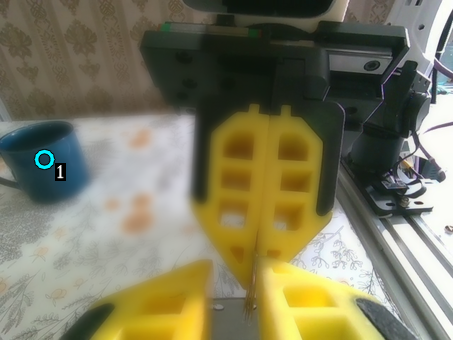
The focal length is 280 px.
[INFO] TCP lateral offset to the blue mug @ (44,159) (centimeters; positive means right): -23
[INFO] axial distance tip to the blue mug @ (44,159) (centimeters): 23
